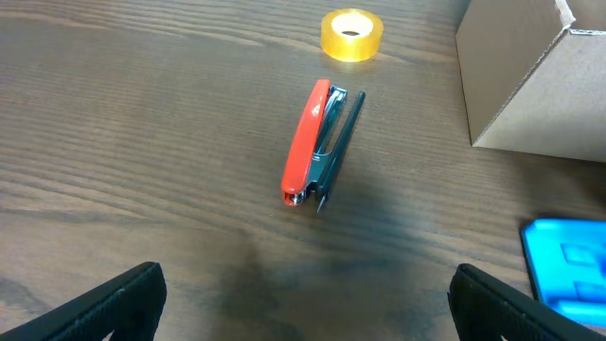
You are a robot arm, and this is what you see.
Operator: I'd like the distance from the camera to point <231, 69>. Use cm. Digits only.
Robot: 27.0
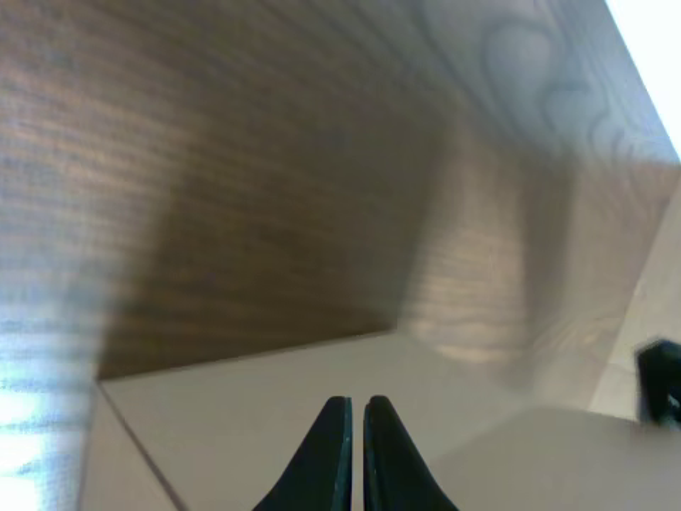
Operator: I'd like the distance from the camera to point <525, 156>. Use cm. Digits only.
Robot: 36.9
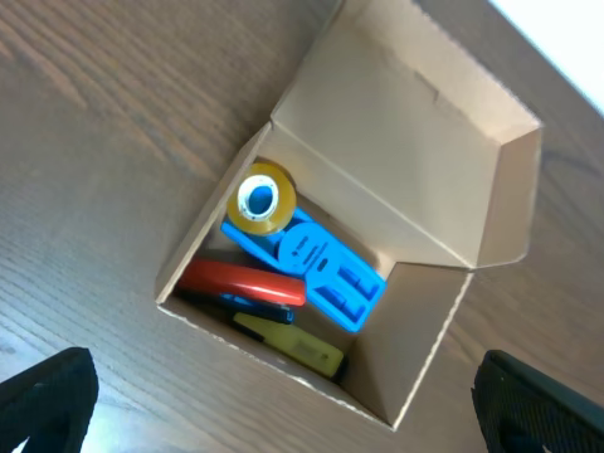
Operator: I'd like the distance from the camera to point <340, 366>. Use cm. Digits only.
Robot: 36.9
